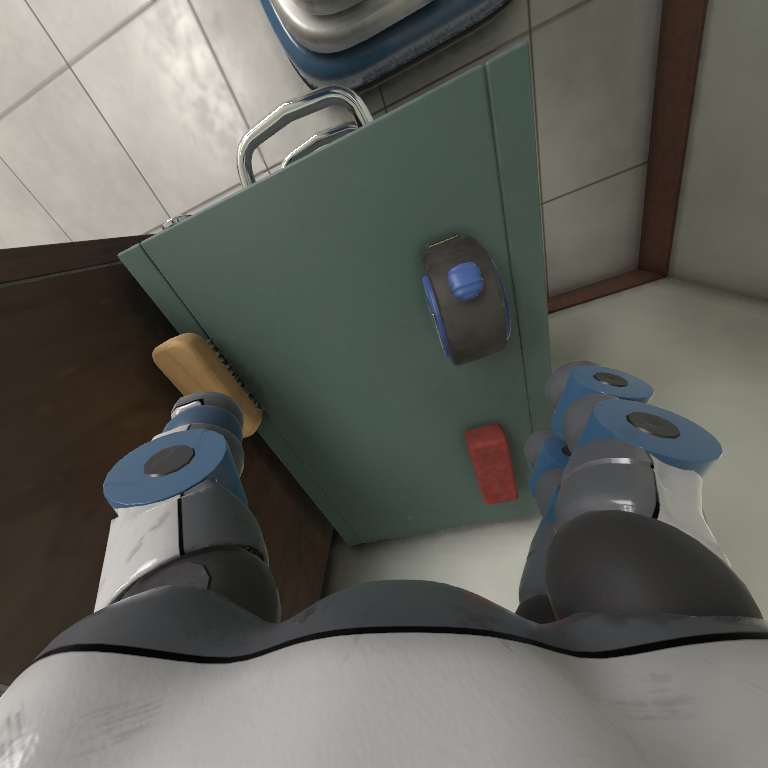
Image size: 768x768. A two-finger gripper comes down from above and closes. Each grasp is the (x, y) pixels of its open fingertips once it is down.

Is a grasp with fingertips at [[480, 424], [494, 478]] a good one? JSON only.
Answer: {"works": false, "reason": "finger_hits_object"}

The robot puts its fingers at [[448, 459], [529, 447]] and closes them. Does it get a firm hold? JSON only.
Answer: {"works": true}

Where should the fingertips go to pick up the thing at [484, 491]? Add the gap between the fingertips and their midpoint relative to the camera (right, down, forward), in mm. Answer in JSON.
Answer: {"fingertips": [[461, 465], [518, 453]], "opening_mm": 56, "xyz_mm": [107, 77, 282]}

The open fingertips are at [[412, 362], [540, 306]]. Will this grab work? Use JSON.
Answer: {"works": true}

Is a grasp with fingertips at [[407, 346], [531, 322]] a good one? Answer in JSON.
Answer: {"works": true}

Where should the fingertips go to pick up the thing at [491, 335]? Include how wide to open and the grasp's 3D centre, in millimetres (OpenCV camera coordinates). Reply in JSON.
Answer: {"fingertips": [[413, 317], [514, 282]], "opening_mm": 61, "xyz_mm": [47, -50, 168]}

